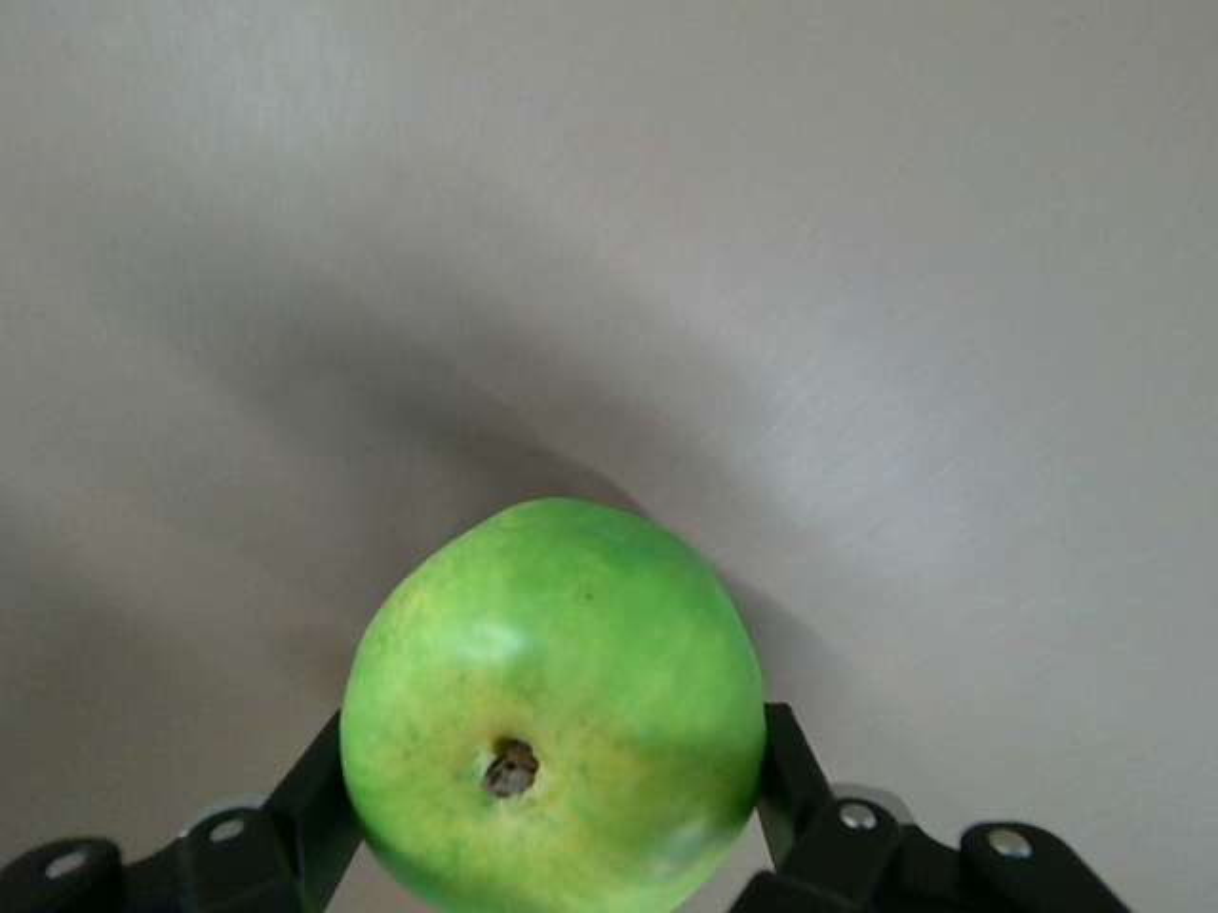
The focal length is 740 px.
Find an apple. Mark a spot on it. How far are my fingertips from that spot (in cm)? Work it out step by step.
Where the fingertips would meet: at (565, 727), depth: about 16.4 cm
Apple: at (552, 723), depth: about 11.6 cm
Forward = object depth - fingertip depth = 11.6 - 16.4 = -4.8 cm
Right of the fingertips: about 0.1 cm
Down from the fingertips: about -1.8 cm
Total distance = sqrt(forward^2 + right^2 + down^2) = sqrt((-4.8)^2 + 0.1^2 + (-1.8)^2) = 5.1 cm
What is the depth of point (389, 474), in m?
0.20
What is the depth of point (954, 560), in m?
0.19
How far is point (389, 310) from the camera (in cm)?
19.9
